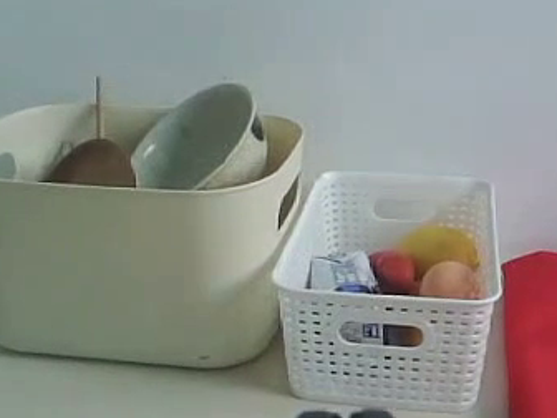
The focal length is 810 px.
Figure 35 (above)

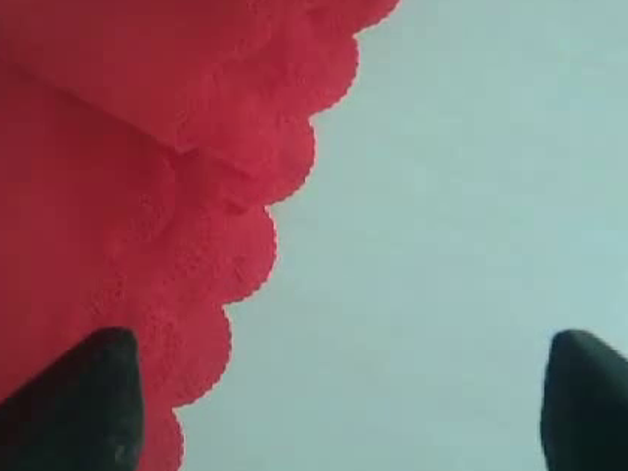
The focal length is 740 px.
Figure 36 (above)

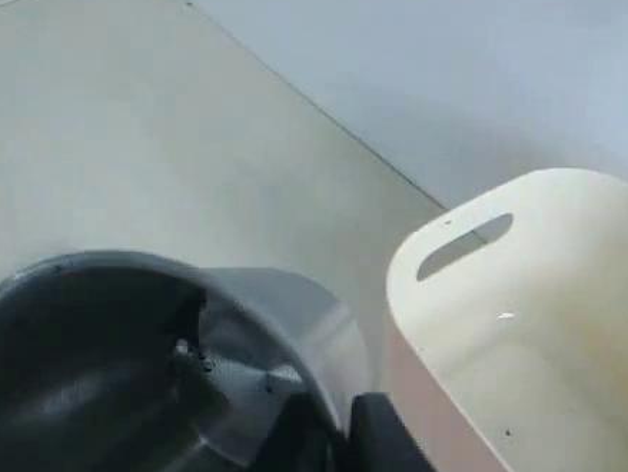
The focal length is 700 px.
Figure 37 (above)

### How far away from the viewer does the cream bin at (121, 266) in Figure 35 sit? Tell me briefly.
It's roughly 0.552 metres from the lens.

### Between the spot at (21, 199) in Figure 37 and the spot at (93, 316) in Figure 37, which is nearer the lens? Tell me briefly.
I'd say the spot at (93, 316) in Figure 37.

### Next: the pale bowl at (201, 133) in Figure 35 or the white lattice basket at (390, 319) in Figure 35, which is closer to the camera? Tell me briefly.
Should be the white lattice basket.

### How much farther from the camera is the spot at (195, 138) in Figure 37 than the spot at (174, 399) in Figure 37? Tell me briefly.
Something like 0.467 metres.

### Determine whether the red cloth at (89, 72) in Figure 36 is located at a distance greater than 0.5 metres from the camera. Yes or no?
no

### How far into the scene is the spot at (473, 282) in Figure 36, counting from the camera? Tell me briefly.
Approximately 0.269 metres.

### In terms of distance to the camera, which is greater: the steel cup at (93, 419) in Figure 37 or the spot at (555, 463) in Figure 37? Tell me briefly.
The farther one is the spot at (555, 463) in Figure 37.

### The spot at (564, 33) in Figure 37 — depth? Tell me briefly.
Somewhere near 0.414 metres.

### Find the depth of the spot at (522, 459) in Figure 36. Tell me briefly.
I'd estimate 0.275 metres.

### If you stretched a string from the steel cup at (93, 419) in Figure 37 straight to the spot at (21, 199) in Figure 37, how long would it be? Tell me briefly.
Roughly 0.483 metres in a straight line.

